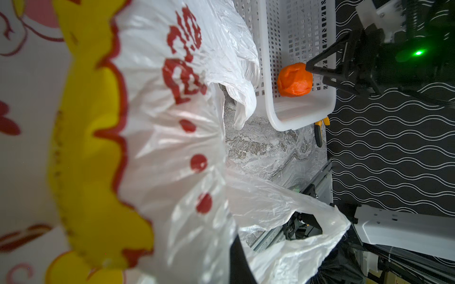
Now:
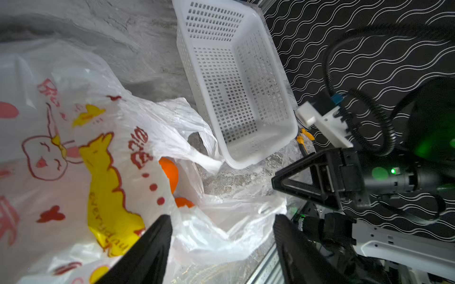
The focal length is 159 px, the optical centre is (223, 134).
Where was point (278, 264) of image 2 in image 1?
[272, 241]
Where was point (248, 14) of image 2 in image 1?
out of view
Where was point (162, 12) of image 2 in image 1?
out of view
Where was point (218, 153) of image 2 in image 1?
[258, 102]
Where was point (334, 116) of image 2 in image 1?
moved
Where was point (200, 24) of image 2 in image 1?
out of view
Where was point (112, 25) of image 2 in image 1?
out of view
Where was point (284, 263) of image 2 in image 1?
on the gripper
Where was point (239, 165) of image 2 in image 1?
[279, 126]
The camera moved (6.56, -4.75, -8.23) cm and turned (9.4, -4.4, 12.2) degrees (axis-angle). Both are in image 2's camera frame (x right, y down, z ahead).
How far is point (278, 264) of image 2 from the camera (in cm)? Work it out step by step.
Same point in image 1: (272, 241)
Lens distortion: small, but non-square pixels can throw off triangulation
Estimated depth ≈ 43.4 cm
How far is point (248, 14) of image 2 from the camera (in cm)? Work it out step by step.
Same point in image 1: out of view, so can't triangulate
Estimated depth ≈ 45.6 cm
